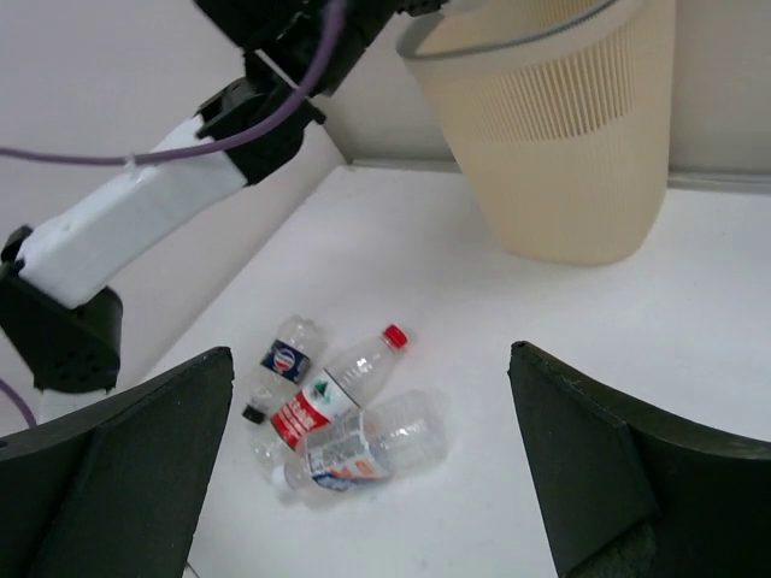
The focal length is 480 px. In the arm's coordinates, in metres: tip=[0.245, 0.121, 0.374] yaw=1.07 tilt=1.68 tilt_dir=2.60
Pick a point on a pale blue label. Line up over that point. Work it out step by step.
Pale blue label: at (363, 443)
Going straight down, the gripper lands: below the image
Error right in the image ≈ -0.150 m
Error up in the image ≈ 0.153 m
Image right, in the arm's axes = (cos(yaw), sin(yaw)) = (cos(1.07), sin(1.07)) = (0.480, 0.877)
Image up, in the arm's axes = (-sin(yaw), cos(yaw)) = (-0.877, 0.480)
Move = error right * image right + error up * image up = -0.150 * (0.480, 0.877) + 0.153 * (-0.877, 0.480) = (-0.206, -0.058) m
New position = tip + move = (0.245, 0.121) + (-0.206, -0.058) = (0.039, 0.063) m
Length of the move = sqrt((-0.206)^2 + (-0.058)^2) = 0.214 m
Lined up before moving (within 0.02 m)? 0.214 >= 0.02, so no
